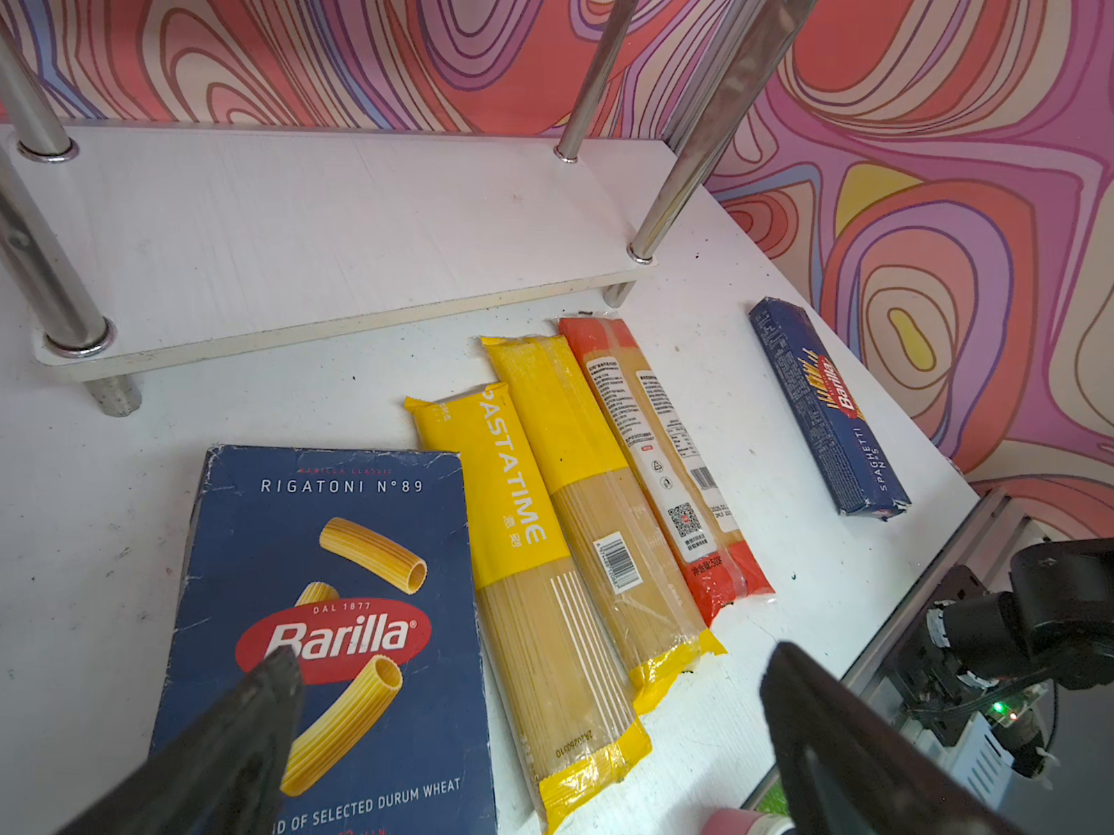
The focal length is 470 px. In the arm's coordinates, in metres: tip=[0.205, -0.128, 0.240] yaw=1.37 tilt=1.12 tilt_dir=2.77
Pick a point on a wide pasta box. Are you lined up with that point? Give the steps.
Wide pasta box: at (327, 552)
Where the gripper would land if it went straight down: (408, 735)
Gap right in the picture ≈ -0.052 m
Gap up in the picture ≈ 0.077 m
Picture right, in the arm's axes = (cos(yaw), sin(yaw)) = (cos(1.37), sin(1.37)) = (0.199, 0.980)
Picture up, in the arm's axes = (-sin(yaw), cos(yaw)) = (-0.980, 0.199)
Move = gap right × picture right + gap up × picture up = -0.052 × (0.199, 0.980) + 0.077 × (-0.980, 0.199) = (-0.086, -0.036) m
New position = tip + move = (0.205, -0.128) + (-0.086, -0.036) = (0.119, -0.164) m
Length of the move = √((-0.086)² + (-0.036)²) = 0.093 m
Lined up (within 0.02 m)? 0.093 ≥ 0.02, so no
